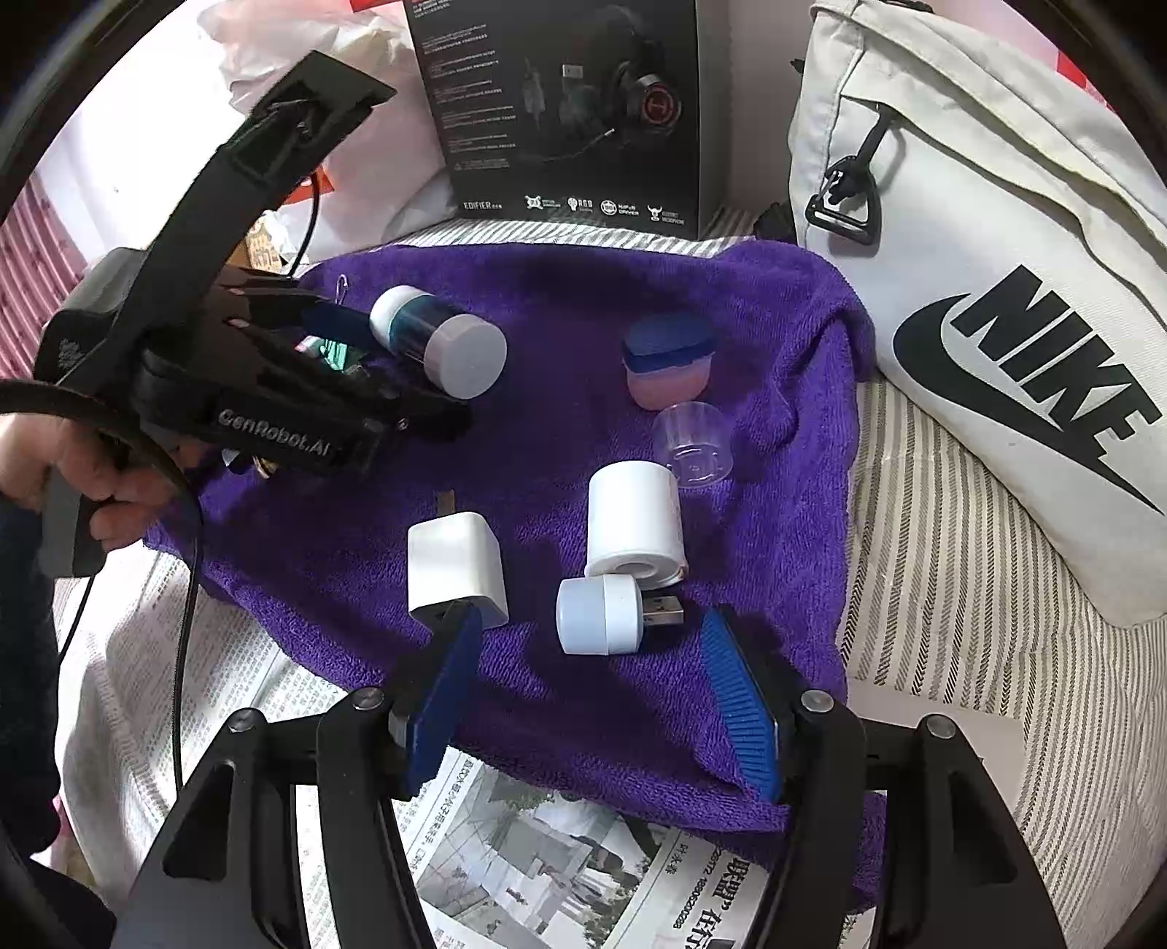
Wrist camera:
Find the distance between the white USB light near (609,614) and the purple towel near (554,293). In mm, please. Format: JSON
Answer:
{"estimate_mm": 169}
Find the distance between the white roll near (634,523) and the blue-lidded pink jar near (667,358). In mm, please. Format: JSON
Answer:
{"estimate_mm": 67}
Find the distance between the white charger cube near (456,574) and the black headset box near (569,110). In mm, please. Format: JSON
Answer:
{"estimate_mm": 289}
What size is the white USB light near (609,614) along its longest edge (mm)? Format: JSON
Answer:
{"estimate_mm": 35}
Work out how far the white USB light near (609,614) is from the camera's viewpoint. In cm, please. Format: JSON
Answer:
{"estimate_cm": 11.5}
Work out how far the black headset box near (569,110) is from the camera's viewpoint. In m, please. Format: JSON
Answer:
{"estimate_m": 0.213}
